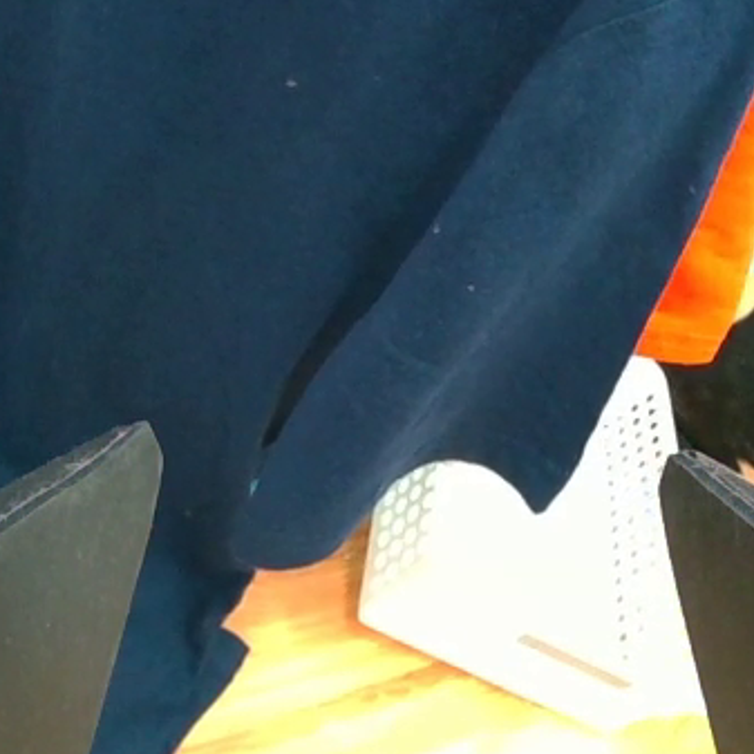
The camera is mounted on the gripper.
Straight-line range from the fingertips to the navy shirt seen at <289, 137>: 15.4 centimeters.
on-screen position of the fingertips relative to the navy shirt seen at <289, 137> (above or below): Below.
